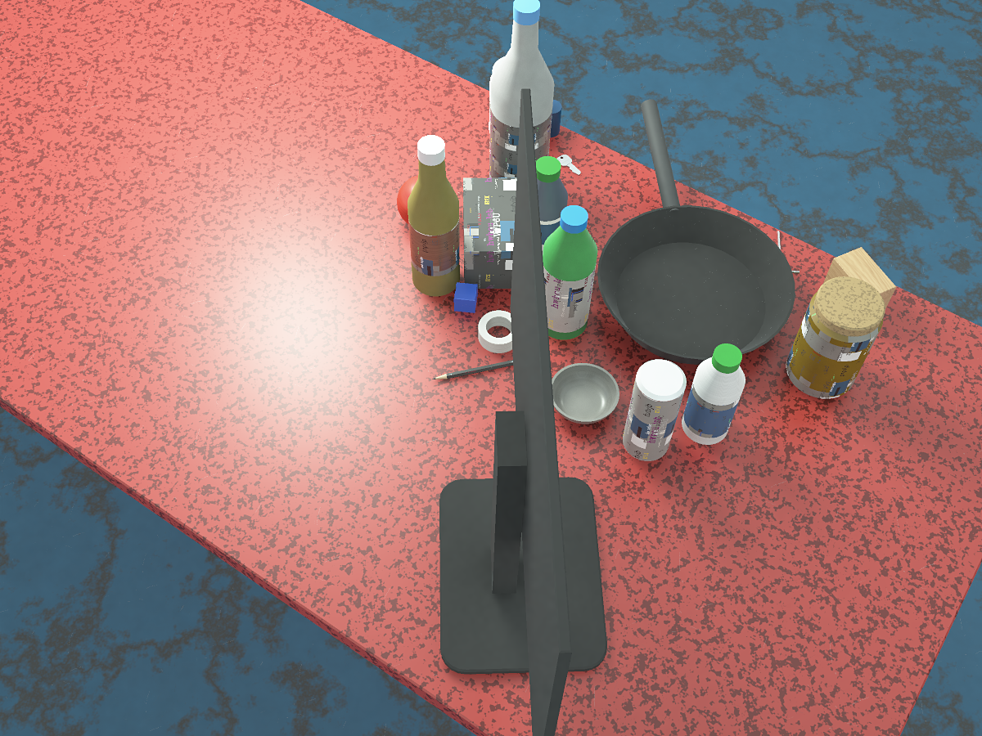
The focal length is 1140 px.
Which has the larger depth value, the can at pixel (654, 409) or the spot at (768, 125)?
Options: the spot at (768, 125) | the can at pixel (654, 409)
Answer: the spot at (768, 125)
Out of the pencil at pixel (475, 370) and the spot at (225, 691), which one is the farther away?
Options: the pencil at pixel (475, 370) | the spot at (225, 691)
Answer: the spot at (225, 691)
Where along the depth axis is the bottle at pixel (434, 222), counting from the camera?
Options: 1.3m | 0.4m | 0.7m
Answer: 1.3m
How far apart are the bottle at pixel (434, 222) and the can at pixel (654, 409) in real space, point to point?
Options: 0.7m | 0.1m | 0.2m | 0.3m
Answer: 0.3m
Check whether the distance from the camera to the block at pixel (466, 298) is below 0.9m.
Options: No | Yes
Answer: No
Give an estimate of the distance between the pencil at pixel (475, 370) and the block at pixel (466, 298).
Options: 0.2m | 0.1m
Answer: 0.1m
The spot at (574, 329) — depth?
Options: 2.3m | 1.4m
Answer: 1.4m
